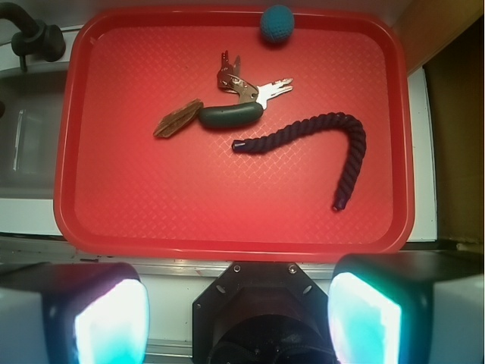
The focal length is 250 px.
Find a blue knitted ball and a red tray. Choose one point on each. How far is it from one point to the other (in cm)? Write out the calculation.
Blue knitted ball: at (277, 24), depth ≈ 28.3 cm
Red tray: at (228, 227), depth ≈ 28.9 cm
Gap across the image ≈ 24.3 cm
Depth gap = 28.9 − 28.3 = 0.6 cm
Distance = √(gap across the image² + depth gap²) = √(24.3² + 0.6²) = 24.3 cm
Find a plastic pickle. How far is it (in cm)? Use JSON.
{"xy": [231, 117], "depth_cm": 28.2}
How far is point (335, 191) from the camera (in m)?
0.29
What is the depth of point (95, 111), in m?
0.30
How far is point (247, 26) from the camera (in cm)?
30.9
